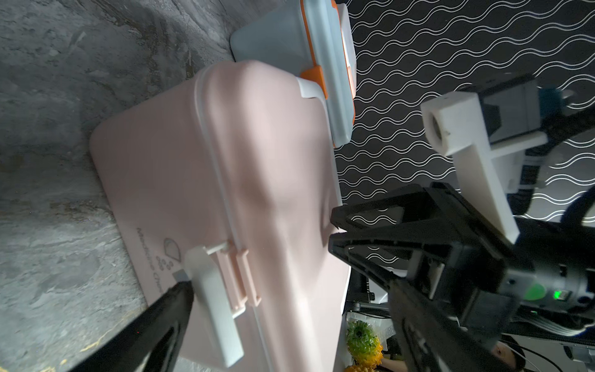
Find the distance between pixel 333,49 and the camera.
29.5 centimeters
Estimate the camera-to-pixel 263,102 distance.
11.1 centimeters
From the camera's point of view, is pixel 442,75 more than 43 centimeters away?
Yes
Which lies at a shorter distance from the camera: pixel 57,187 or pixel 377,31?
Pixel 57,187
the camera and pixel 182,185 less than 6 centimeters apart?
No
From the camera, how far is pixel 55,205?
14.0 centimeters
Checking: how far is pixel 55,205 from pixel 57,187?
1.2 centimeters
